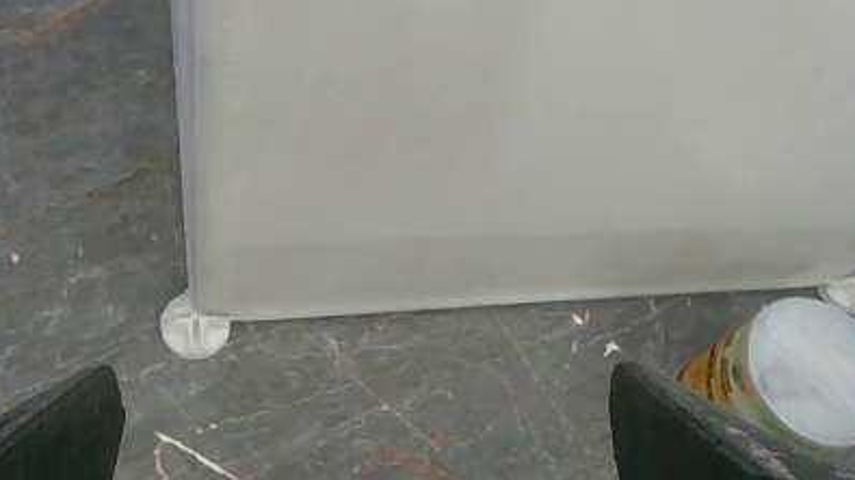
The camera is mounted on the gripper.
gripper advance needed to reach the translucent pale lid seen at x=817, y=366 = 14.0 centimetres
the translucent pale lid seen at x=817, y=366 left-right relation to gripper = right
